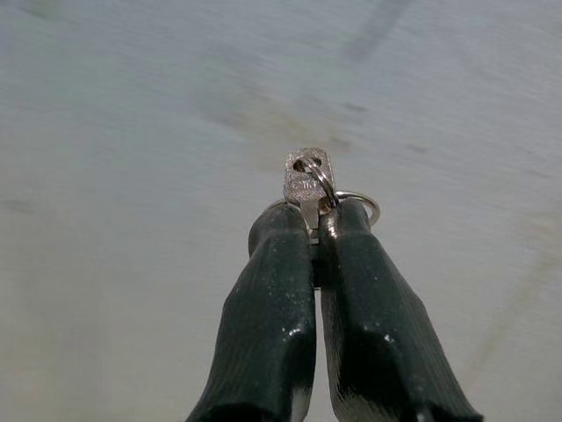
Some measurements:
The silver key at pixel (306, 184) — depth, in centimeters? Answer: approximately 10.0 cm
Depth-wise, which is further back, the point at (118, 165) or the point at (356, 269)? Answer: the point at (118, 165)
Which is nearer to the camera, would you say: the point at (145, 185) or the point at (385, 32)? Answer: the point at (385, 32)
